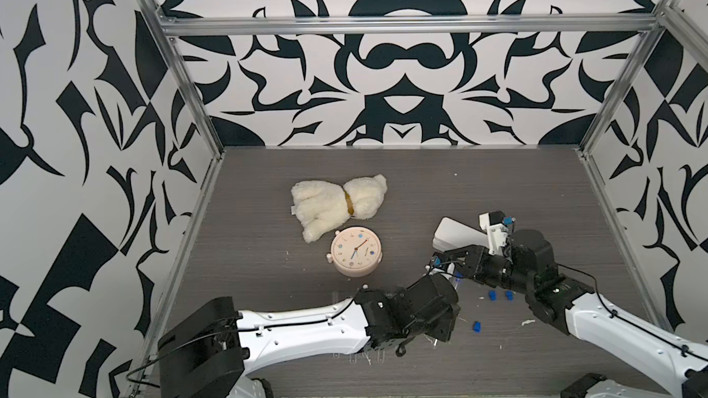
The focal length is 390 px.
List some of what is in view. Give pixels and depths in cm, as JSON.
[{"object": "cream plush dog toy", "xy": [319, 206], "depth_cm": 96.4}, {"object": "pink round alarm clock", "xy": [356, 251], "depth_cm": 96.7}]
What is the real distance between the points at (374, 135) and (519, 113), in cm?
45.2
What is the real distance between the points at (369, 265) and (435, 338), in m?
0.281
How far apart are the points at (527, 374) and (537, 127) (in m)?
0.729
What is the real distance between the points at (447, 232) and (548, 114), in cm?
51.9
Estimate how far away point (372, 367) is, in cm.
82.9
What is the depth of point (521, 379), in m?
0.814
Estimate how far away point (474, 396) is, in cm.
79.5
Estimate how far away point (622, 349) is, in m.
0.528
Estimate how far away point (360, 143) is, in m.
1.264
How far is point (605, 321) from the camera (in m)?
0.552
